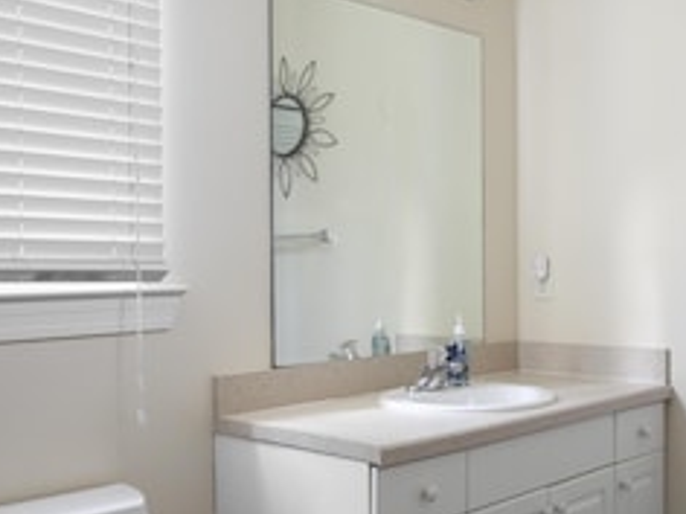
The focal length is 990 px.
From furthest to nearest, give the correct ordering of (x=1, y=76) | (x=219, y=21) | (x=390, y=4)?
(x=390, y=4)
(x=219, y=21)
(x=1, y=76)

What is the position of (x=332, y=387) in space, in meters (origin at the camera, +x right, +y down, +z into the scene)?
(-0.03, 0.36, 2.69)

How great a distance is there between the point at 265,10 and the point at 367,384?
106 cm

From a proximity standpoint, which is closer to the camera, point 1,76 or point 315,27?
point 1,76

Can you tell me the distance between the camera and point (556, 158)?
3.23m

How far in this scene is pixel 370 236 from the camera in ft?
9.27

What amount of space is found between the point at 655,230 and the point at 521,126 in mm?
606

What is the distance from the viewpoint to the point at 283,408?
2.53m

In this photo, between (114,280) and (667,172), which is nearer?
(114,280)

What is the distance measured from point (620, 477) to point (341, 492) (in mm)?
1015

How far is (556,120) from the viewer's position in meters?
3.23

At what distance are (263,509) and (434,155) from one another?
1.26 metres

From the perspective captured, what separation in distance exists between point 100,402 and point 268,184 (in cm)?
71

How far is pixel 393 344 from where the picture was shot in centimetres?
290

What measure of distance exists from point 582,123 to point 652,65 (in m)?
0.28

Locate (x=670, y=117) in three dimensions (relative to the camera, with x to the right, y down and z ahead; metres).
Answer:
(0.98, -0.42, 2.96)

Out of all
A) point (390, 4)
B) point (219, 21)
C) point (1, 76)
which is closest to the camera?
point (1, 76)

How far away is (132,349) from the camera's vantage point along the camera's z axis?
226 centimetres

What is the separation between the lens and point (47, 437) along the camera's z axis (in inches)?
83.1

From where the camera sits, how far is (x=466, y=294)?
3.14m

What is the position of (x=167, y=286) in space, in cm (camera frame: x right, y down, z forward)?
(-41, 7, 232)

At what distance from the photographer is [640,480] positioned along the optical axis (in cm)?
284
